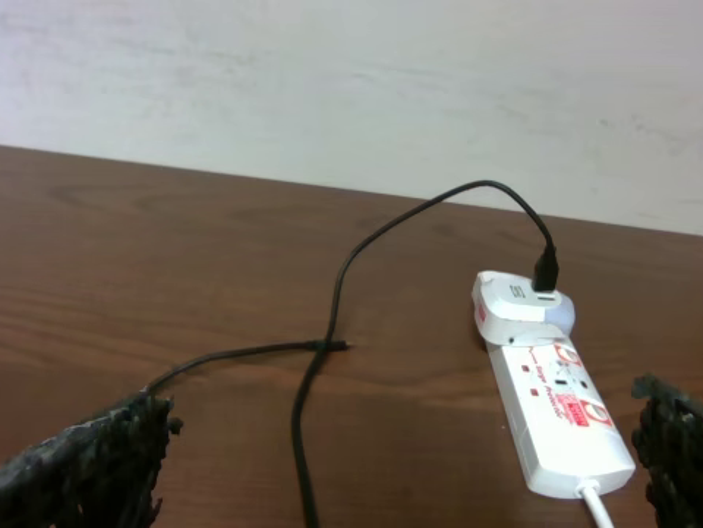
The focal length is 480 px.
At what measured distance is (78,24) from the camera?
535mm

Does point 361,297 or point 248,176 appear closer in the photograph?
point 361,297

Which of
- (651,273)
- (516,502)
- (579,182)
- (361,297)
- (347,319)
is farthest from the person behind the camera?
(579,182)

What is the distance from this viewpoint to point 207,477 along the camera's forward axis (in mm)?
261

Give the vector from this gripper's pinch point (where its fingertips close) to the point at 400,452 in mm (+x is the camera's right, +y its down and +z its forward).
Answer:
(22, 77, 186)

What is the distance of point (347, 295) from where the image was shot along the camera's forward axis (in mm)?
412

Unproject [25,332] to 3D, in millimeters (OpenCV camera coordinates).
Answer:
(-224, 47, 346)

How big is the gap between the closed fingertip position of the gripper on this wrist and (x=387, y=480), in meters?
0.191

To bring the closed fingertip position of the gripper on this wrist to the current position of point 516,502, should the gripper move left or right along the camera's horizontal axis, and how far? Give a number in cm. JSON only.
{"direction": "right", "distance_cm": 8.4}

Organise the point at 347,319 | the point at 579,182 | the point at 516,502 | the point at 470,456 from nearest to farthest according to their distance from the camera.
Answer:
1. the point at 516,502
2. the point at 470,456
3. the point at 347,319
4. the point at 579,182

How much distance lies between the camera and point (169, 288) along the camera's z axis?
401 mm

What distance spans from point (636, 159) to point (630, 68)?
108 millimetres

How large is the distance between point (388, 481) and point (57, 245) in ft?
1.172

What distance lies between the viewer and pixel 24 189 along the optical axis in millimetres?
523

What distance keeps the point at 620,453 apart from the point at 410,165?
0.402m

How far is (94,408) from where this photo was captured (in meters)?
0.296

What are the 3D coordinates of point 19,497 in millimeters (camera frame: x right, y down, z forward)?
(-42, 30, 65)

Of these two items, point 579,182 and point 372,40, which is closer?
point 372,40

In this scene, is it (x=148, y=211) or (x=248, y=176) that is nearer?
(x=148, y=211)

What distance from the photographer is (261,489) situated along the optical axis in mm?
256

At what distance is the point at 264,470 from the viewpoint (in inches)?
10.49

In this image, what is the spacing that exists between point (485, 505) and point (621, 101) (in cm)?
47.2

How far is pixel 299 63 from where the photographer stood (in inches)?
20.95

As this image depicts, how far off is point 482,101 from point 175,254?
366mm

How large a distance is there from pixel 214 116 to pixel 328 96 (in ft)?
0.453

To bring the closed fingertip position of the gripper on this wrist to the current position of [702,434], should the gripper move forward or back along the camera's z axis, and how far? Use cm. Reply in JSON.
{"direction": "back", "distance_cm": 2.2}

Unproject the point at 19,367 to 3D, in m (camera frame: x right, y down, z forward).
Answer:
(-0.209, 0.066, 0.319)
